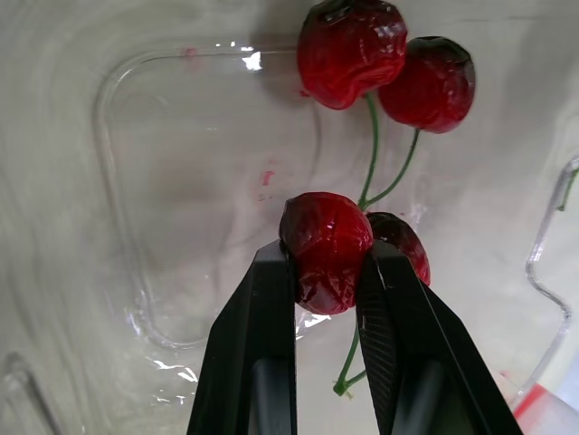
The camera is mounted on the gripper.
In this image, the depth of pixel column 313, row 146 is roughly 124mm.
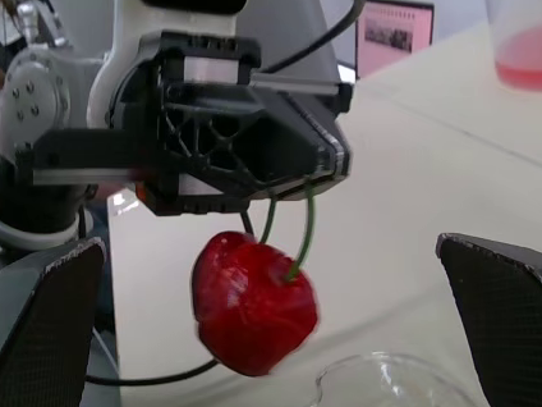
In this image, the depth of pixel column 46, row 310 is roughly 70mm.
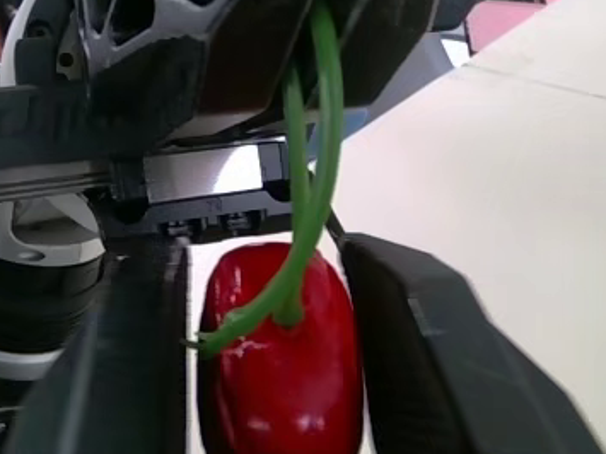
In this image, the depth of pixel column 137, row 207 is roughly 114mm.
